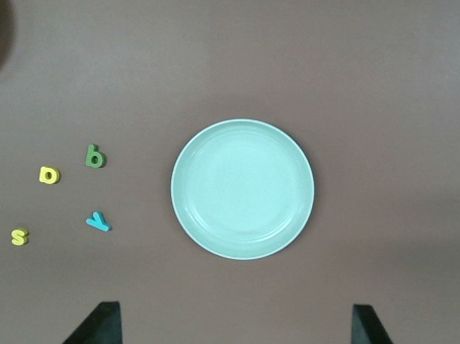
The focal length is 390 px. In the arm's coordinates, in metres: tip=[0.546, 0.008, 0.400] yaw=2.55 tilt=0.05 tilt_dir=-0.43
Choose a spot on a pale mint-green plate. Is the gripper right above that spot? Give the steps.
Pale mint-green plate: pixel (241, 179)
Where the gripper would land: (270, 177)
Error right in the picture ≈ -0.042 m
Error up in the picture ≈ -0.003 m
Picture right, in the arm's axes = (cos(yaw), sin(yaw)) = (cos(2.55), sin(2.55)) = (-0.830, 0.558)
Picture up, in the arm's axes = (-sin(yaw), cos(yaw)) = (-0.558, -0.830)
Move = error right × picture right + error up × picture up = -0.042 × (-0.830, 0.558) + (-0.003) × (-0.558, -0.830) = (0.037, -0.021) m
Target = tip + move = (0.546, 0.008) + (0.037, -0.021) = (0.583, -0.013) m
Length of the move = √(0.037² + (-0.021)²) = 0.043 m
Lined up (within 0.02 m)? 0.043 ≥ 0.02, so no
